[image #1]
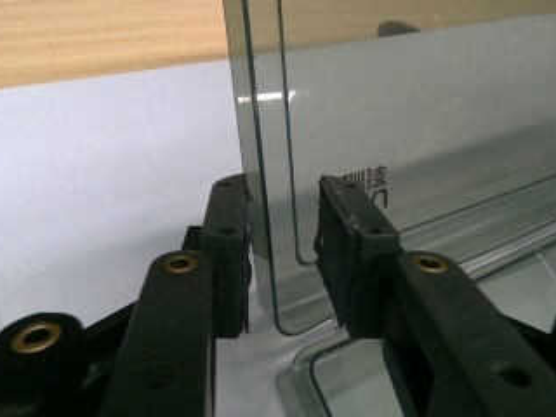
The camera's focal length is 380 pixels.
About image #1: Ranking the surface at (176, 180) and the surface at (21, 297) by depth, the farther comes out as the surface at (176, 180).
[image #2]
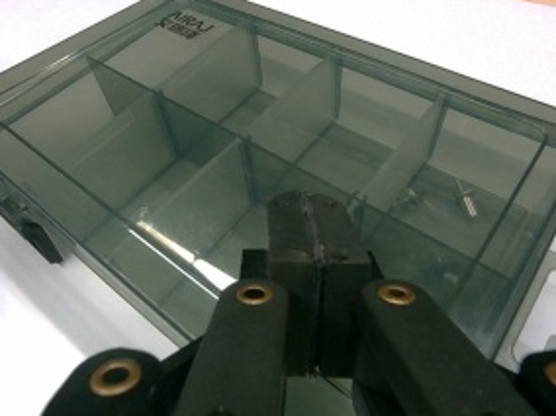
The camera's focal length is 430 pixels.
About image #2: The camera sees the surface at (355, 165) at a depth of one hundred ninety-five millimetres.
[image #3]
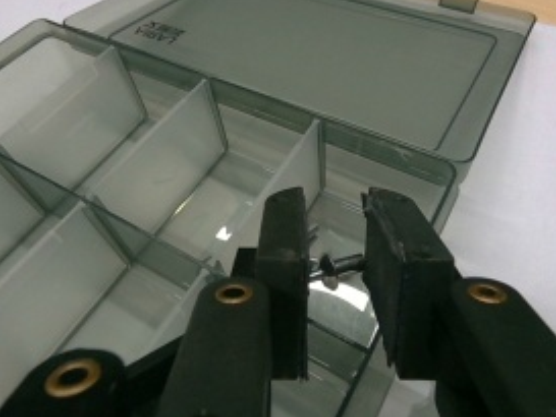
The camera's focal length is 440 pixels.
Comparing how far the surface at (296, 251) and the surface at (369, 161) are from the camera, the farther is the surface at (369, 161).
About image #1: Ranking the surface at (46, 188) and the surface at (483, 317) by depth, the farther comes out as the surface at (46, 188).
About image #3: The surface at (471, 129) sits one hundred seventy-seven millimetres from the camera.
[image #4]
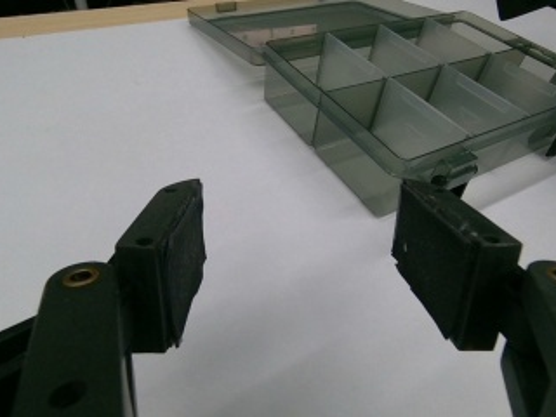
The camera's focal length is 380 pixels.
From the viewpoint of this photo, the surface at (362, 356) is one hundred fifty millimetres away.
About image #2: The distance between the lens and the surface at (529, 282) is one hundred fifteen millimetres.
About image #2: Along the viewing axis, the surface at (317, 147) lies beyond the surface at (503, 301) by eighty-eight millimetres.
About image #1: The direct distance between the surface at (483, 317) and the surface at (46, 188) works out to one hundred fifty millimetres.
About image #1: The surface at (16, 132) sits one hundred fifty millimetres from the camera.
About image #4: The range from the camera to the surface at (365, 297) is one hundred sixty-eight millimetres.
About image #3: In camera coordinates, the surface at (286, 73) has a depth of two hundred twenty millimetres.
